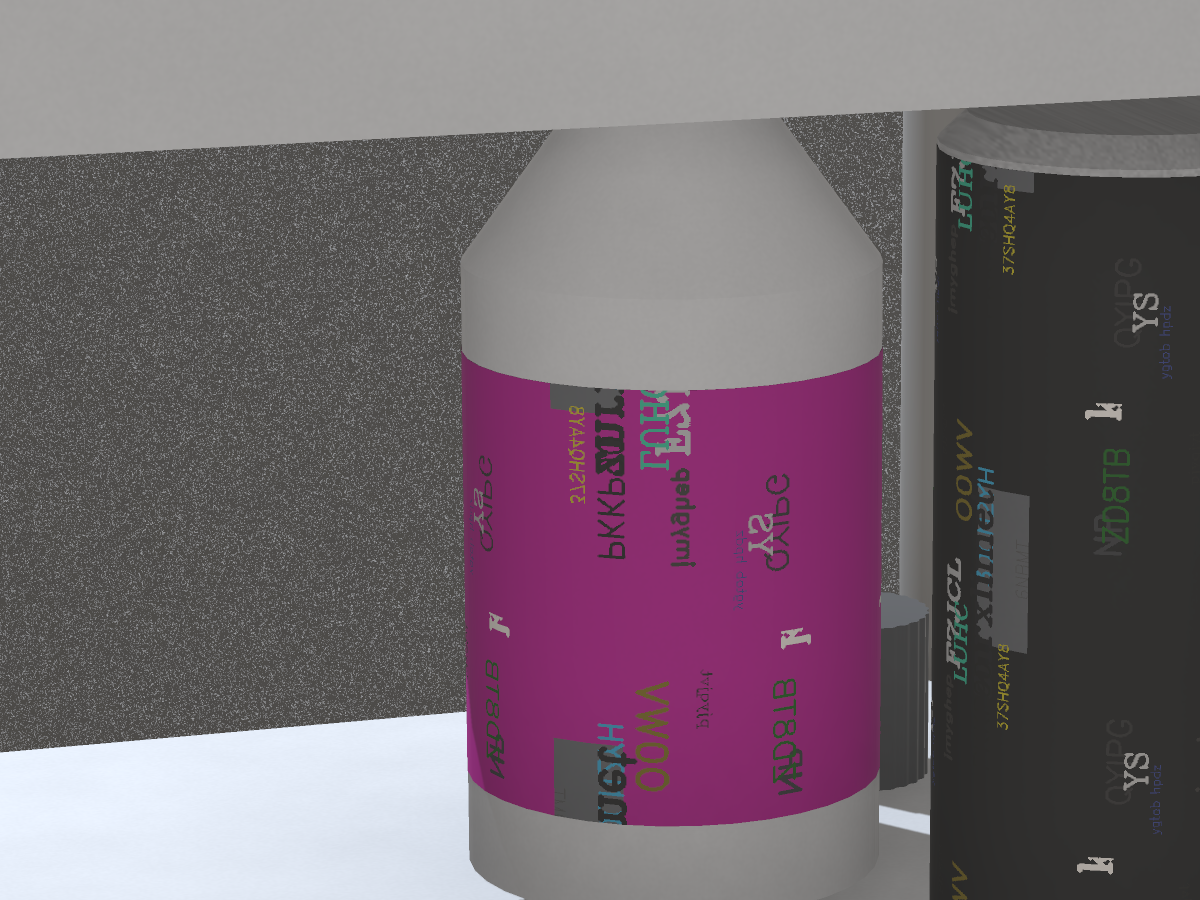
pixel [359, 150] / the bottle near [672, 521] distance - 280.6 cm
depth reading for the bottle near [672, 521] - 69.1 cm
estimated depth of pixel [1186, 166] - 60.2 cm
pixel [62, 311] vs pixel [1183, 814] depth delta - 302.9 cm
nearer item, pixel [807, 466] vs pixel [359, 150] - Pixel [807, 466]
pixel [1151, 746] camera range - 61.9 cm
